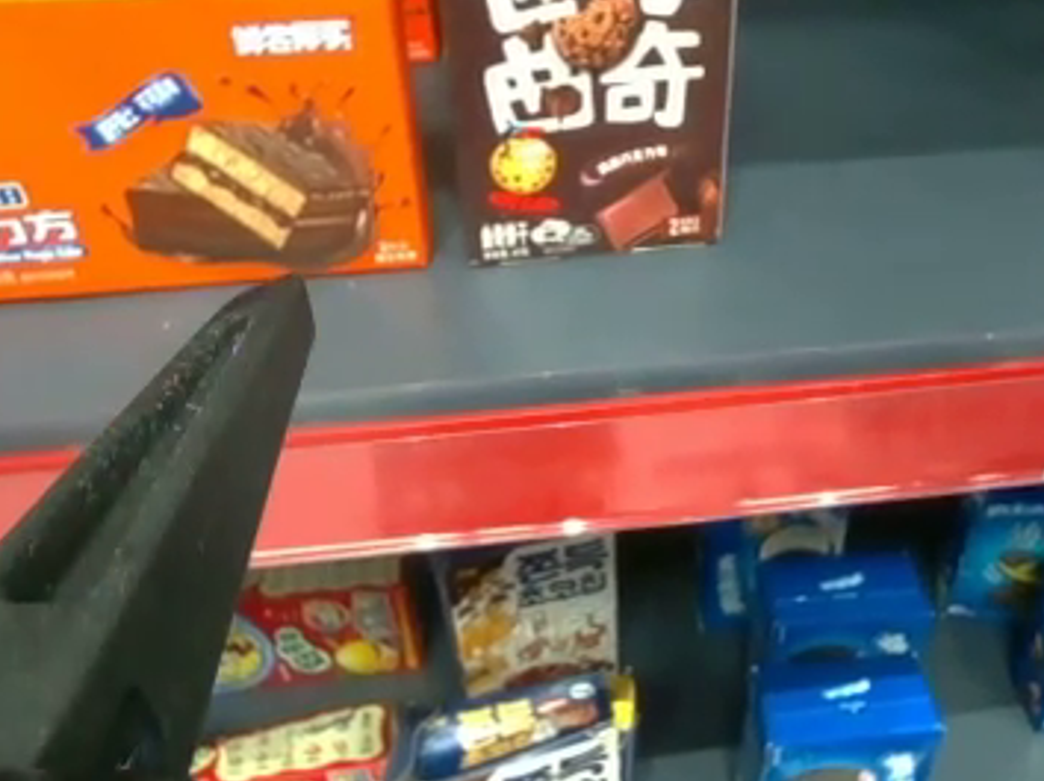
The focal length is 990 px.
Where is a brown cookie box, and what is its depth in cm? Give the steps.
Position in the image: (588, 42)
Edge pixels: (446, 45), (729, 45)
Size in the image = 729 - 446 = 283 px
Physical size: about 8.8 cm
Depth = focal length * physical size / size in the image = 990 * 8.8 / 283 = 30.8 cm
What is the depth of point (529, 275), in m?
0.34
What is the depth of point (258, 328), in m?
0.12
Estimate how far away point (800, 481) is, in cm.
31.2
